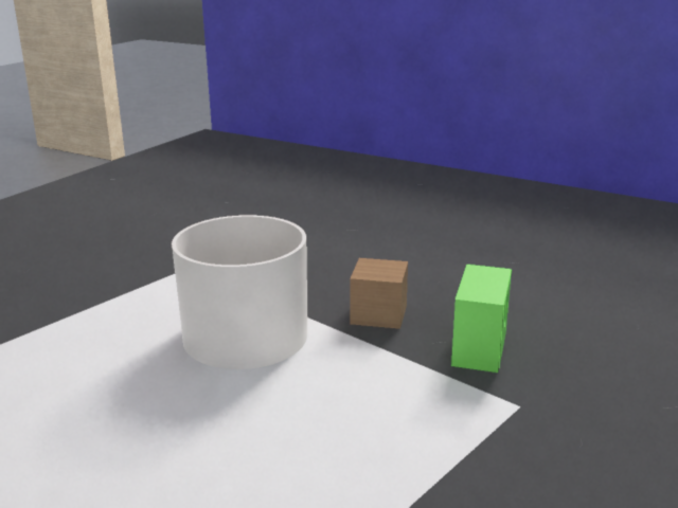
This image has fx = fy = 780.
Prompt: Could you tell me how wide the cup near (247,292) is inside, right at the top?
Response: 3.6 inches

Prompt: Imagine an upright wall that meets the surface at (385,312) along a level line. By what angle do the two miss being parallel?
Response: 0°

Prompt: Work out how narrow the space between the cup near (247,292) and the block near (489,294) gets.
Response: 4.4 inches

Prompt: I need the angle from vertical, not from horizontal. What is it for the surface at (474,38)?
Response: 0°

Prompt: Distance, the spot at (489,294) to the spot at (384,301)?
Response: 3.7 inches

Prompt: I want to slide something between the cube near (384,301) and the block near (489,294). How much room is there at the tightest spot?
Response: 1.8 inches

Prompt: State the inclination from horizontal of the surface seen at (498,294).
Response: 0°

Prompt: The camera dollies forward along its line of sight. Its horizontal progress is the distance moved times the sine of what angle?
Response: 66°

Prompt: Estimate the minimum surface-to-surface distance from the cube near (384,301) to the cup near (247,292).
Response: 1.4 inches

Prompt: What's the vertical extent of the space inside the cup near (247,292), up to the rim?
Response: 3.1 inches

